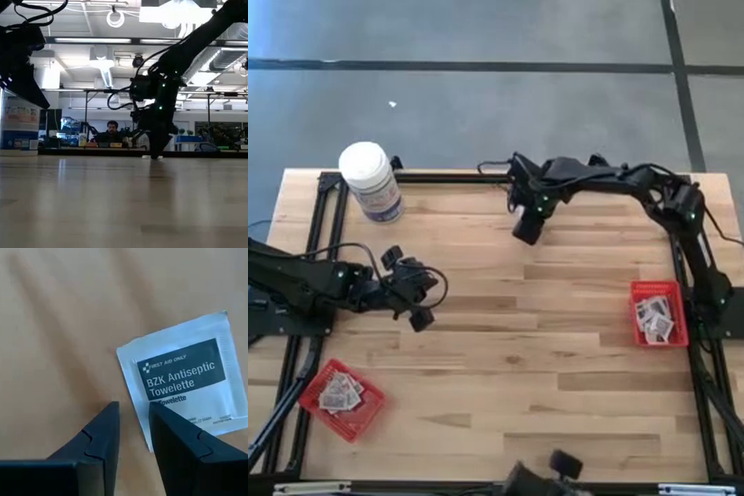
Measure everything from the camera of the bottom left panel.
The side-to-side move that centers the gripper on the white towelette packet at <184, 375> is 18 millimetres to the right.
